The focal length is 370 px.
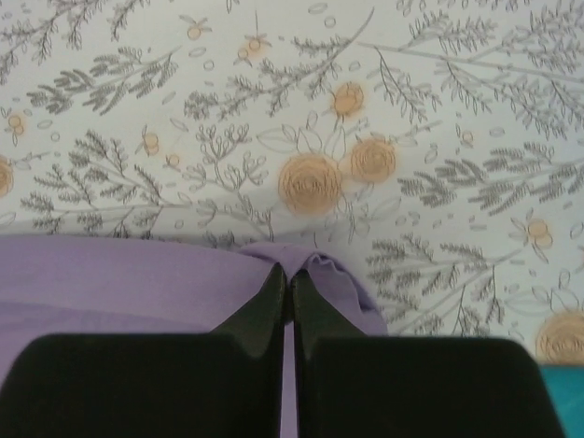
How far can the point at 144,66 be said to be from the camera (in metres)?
0.24

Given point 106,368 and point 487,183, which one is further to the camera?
point 487,183

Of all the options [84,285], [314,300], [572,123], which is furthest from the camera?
[84,285]

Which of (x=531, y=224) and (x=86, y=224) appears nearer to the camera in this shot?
(x=531, y=224)

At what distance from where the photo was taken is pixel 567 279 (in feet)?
0.70

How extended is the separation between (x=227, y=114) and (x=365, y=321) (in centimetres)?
15.4

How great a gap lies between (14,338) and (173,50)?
22.5 cm

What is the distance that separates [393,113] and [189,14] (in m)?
0.14

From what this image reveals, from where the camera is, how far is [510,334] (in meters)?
0.22

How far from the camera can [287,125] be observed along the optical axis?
0.23m

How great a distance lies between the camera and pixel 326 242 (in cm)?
22.9

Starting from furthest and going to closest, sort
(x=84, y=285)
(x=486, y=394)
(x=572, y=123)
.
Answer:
(x=84, y=285) → (x=572, y=123) → (x=486, y=394)

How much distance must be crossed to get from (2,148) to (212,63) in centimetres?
16.0

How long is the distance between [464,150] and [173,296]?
0.20 meters

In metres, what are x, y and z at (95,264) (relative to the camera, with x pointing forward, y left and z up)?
(0.236, 0.127, -0.030)

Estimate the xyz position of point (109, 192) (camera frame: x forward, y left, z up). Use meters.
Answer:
(0.245, 0.122, 0.017)

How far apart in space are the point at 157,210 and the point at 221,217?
0.04 meters

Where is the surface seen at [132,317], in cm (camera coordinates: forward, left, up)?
(23.3, 10.3, -6.3)

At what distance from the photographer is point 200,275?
222 mm

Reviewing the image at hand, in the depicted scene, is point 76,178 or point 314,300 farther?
point 76,178

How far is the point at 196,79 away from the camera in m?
0.23

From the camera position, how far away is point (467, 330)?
22.1 cm

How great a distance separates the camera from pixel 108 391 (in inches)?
1.21
